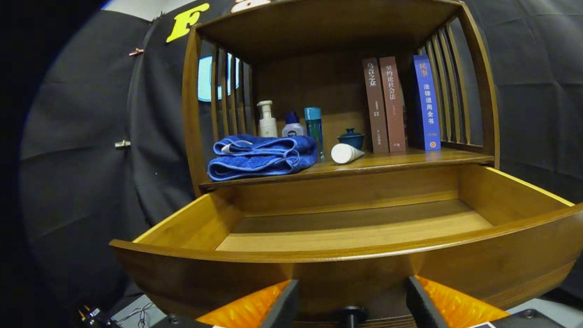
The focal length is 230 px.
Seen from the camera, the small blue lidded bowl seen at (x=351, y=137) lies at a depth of 0.55 meters.
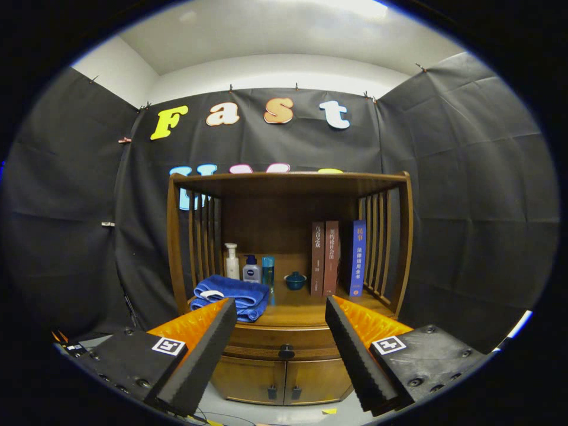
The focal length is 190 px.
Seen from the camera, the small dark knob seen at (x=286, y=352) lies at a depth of 0.33 meters.
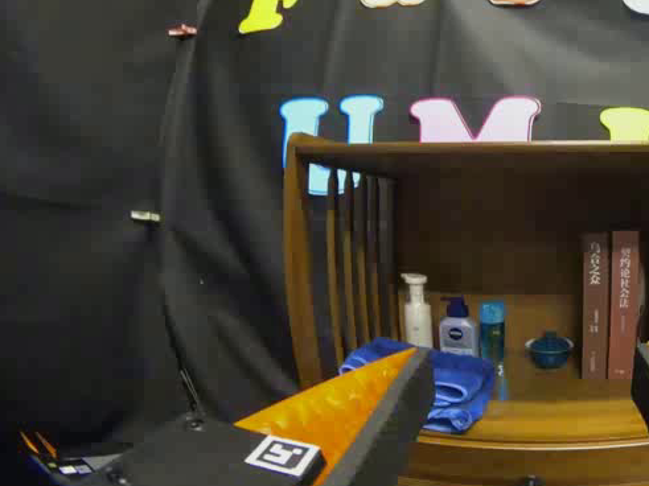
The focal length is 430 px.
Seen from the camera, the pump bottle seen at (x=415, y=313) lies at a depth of 0.67 meters.
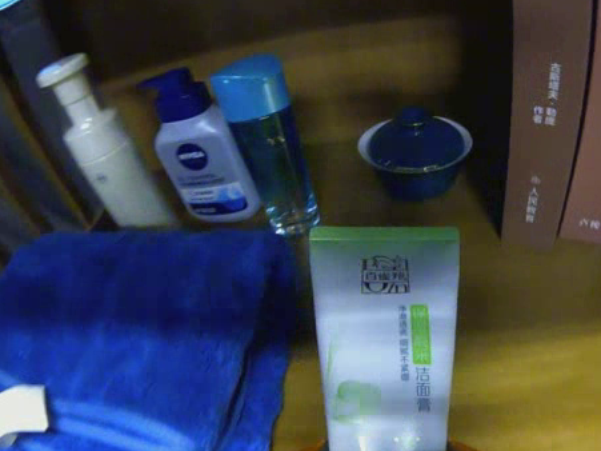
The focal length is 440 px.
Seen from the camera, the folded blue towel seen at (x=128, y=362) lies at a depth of 0.17 meters.
